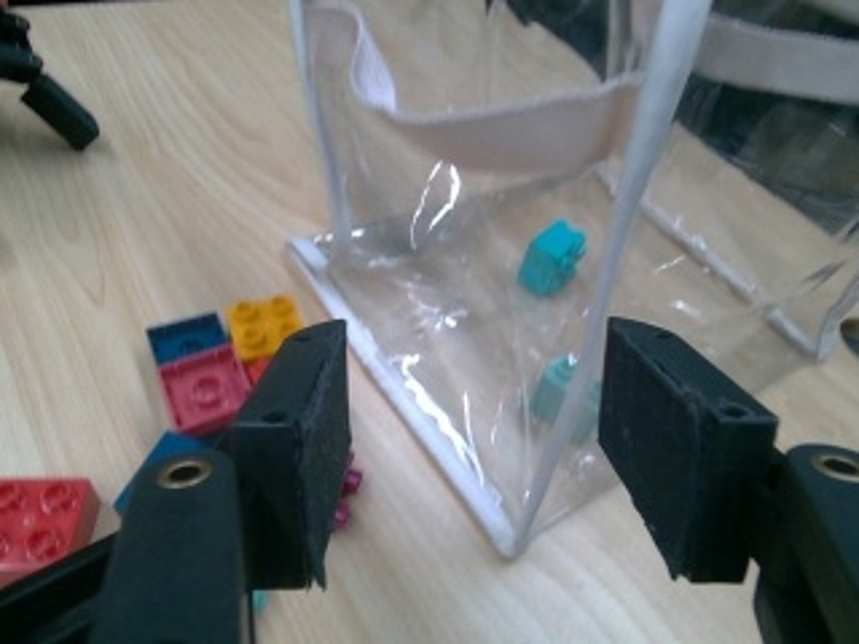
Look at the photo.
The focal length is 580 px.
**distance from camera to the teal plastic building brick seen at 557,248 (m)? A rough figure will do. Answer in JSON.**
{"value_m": 0.32}

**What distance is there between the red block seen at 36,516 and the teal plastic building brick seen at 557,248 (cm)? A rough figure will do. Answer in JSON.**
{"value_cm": 26}

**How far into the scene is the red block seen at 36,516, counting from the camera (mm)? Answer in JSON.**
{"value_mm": 196}

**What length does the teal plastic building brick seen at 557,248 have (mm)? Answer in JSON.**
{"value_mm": 42}

